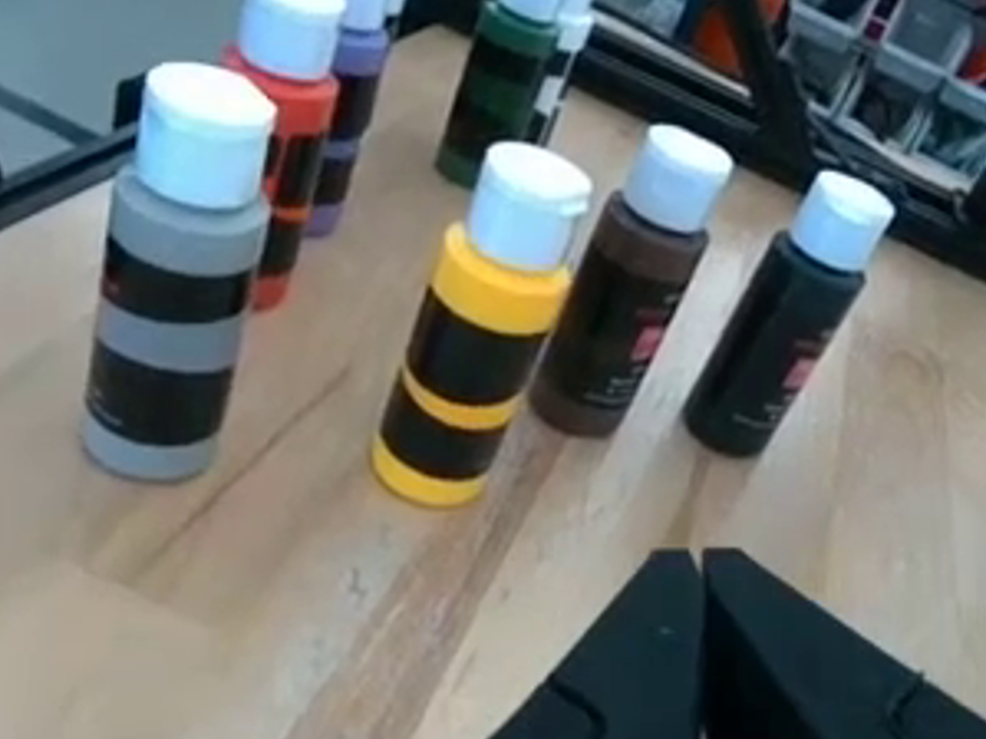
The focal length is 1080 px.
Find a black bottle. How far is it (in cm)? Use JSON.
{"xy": [799, 291], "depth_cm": 34.0}
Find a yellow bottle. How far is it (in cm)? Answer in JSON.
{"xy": [499, 282], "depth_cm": 25.8}
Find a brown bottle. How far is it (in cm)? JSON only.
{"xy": [644, 249], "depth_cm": 31.0}
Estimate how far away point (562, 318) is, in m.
0.334
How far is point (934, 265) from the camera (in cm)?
60.7
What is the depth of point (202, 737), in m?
0.219
